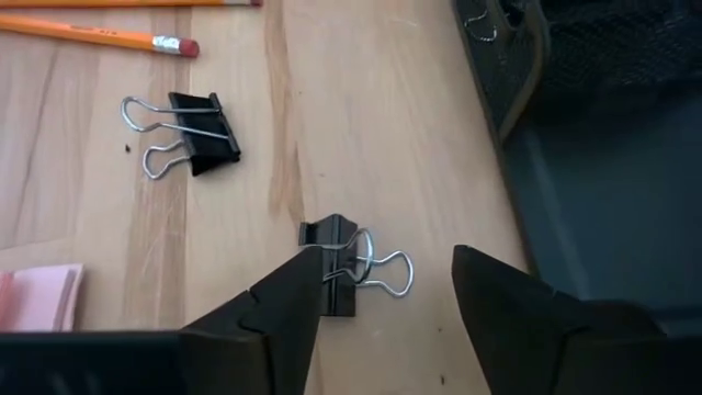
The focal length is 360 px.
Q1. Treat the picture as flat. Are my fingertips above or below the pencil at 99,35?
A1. Below.

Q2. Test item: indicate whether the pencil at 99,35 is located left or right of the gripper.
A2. Left.

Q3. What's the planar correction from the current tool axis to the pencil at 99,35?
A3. Left 13.6 cm; up 7.0 cm.

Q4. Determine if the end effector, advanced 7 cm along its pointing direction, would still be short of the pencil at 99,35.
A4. Yes.

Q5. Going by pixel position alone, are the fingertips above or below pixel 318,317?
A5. Above.

